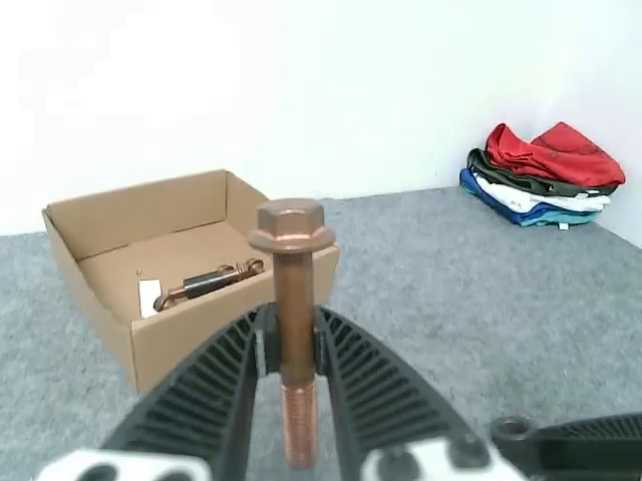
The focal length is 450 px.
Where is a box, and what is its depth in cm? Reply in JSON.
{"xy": [171, 230], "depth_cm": 46.0}
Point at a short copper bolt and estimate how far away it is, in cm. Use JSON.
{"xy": [291, 230], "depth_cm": 11.0}
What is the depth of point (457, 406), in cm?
33.7
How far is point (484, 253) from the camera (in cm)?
51.1
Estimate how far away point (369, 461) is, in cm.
7.3
